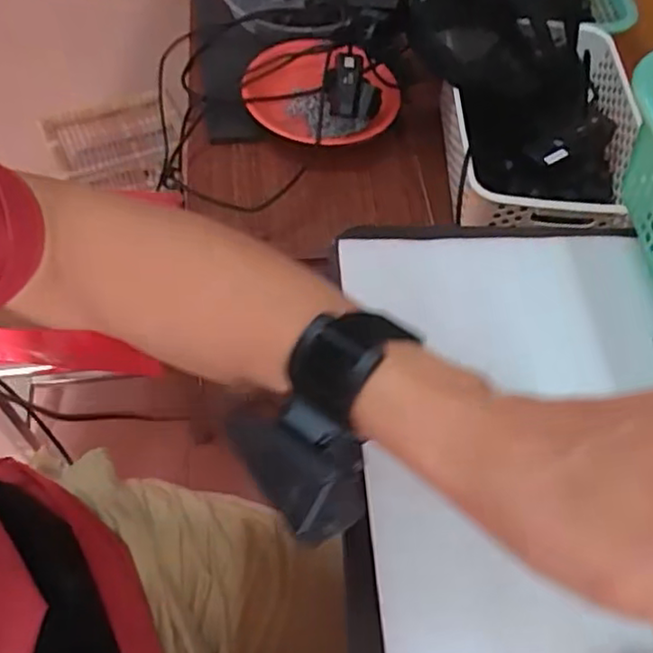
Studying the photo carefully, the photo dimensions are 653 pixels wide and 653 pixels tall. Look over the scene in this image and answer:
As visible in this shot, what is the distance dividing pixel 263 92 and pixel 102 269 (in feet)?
1.87

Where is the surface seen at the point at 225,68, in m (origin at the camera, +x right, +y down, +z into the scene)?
(-0.145, -0.367, 0.946)

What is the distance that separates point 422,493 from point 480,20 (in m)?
0.61

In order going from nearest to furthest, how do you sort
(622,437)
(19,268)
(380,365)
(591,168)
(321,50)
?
1. (622,437)
2. (380,365)
3. (19,268)
4. (591,168)
5. (321,50)

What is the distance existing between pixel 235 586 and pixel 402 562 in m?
0.20

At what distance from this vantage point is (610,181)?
764 mm

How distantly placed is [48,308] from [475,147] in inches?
21.23

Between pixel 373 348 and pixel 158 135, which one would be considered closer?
pixel 373 348

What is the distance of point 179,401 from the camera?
112.7 centimetres

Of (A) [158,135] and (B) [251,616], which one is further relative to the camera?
(A) [158,135]

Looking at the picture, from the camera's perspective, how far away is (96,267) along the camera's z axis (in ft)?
1.03

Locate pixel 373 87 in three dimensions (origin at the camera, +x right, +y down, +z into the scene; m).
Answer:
(0.057, -0.290, 0.804)

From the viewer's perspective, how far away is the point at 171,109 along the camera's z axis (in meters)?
1.19

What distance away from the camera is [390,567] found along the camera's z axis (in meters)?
0.34

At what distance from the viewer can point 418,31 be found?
79.0 centimetres

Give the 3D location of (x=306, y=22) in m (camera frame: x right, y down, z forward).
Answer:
(-0.027, -0.399, 0.872)

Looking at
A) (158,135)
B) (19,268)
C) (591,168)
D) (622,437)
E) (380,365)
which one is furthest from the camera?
(158,135)

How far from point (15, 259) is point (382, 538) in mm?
223

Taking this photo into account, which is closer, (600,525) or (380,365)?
(600,525)

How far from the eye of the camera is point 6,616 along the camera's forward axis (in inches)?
11.26

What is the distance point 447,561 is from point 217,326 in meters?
0.17

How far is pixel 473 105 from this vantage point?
71.9 cm

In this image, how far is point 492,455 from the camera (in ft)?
0.76
